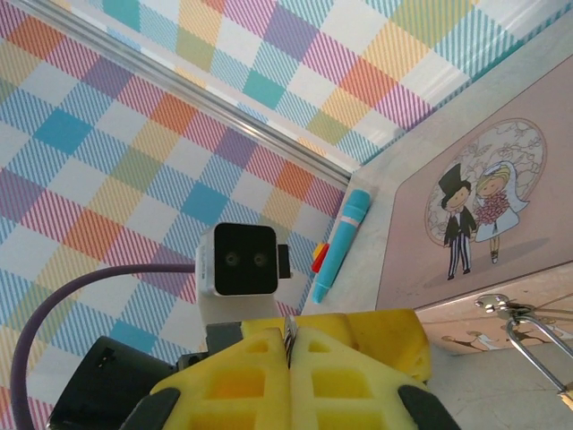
- Does point [450, 36] appear closer to the camera than the pink tin @ [413, 252] in this picture? True or false?
= false
- Can you tell how far point [480, 393] is from the camera? Measure in centimetres. Number only.
= 29.4
- distance from camera to point [329, 107]? Measure in centimetres. Number only.
= 78.7
